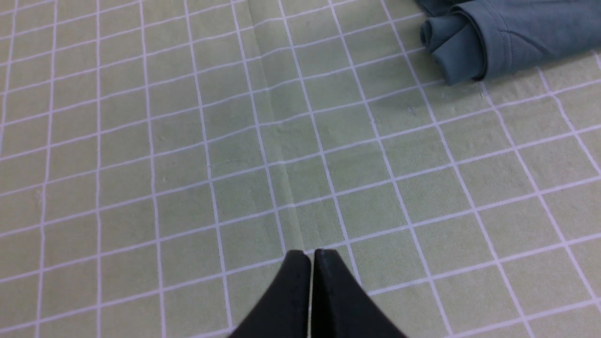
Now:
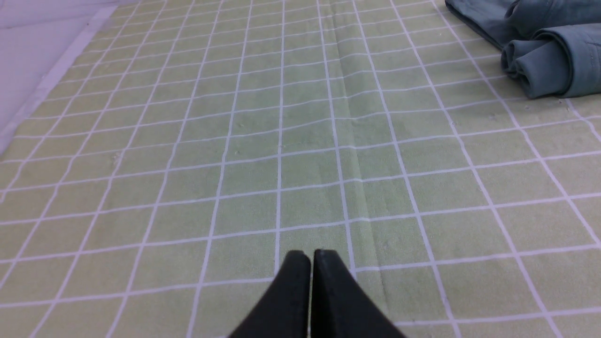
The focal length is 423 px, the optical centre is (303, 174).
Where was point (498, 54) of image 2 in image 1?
[419, 14]
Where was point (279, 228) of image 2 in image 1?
[224, 271]
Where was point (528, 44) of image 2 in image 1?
[445, 25]
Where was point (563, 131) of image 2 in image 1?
[476, 125]
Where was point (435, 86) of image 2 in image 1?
[356, 67]
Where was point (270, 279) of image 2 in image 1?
[225, 329]
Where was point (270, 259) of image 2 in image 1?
[222, 308]
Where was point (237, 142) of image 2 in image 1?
[162, 163]
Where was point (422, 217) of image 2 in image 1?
[352, 244]
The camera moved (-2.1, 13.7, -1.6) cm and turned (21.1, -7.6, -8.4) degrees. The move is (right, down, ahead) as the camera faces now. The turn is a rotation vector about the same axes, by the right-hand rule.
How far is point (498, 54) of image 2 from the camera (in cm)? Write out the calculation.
In image 1: (419, 14)
Lens distortion: small
With the camera's turn undone = (419, 14) rotated by (-21.1, 7.6, 8.4) degrees = (484, 195)
Parallax in y = 195 - 54 = 141 px
Pixels from centre = 195 - 174 = 21 px
Depth = (focal length * move down - pixels from centre * move ahead) / parallax = (423 * 13.7 - 21 * (-1.6)) / 141 = (5795.1 - (-33.6)) / 141 = 5828.7 / 141 = 41.3 cm
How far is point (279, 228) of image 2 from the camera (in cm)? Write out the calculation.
In image 1: (224, 271)
Lens distortion: small
With the camera's turn undone = (224, 271) rotated by (-21.1, 7.6, 8.4) degrees = (245, 444)
Parallax in y = 444 - 228 = 216 px
Pixels from centre = 444 - 174 = 270 px
Depth = (focal length * move down - pixels from centre * move ahead) / parallax = (423 * 13.7 - 270 * (-1.6)) / 216 = (5795.1 - (-432)) / 216 = 6227.1 / 216 = 28.8 cm
